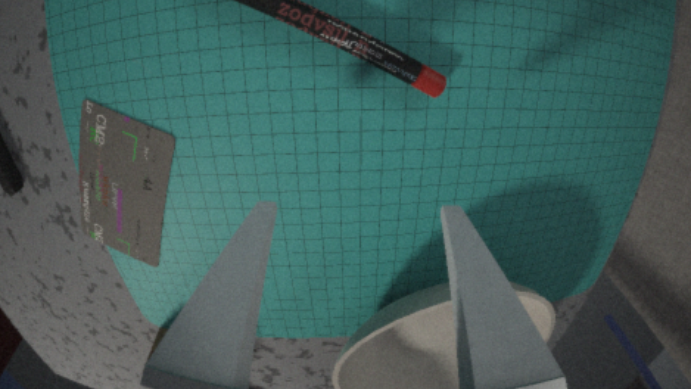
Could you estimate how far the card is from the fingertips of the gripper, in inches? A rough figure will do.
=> 5
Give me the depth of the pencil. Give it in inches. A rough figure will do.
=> 4
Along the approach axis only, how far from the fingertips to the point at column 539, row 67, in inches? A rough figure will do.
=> 2
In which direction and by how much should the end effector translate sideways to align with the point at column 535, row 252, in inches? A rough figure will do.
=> right: 4
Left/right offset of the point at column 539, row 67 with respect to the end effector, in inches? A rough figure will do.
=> right: 3
